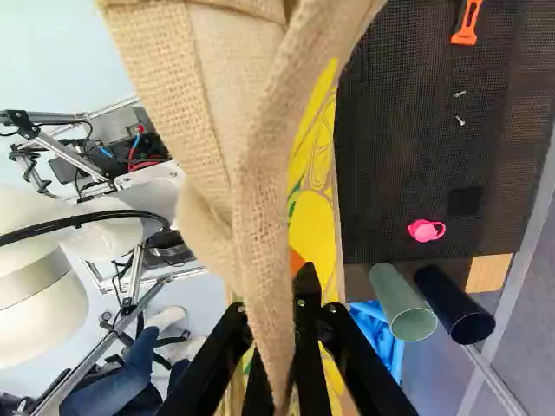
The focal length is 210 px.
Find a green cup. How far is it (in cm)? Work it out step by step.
Position in the image: (411, 320)
Opposite edges: (385, 314), (414, 290)
Span in pixels = √((414 - 385)² + (314 - 290)²) = 38 px
True span ≈ 8.2 cm
Depth = focal length × true span / span in pixels = 210 × 8.2 / 38 = 45.3 cm
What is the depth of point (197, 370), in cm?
9.0
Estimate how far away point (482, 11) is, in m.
0.355
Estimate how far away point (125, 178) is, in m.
0.581
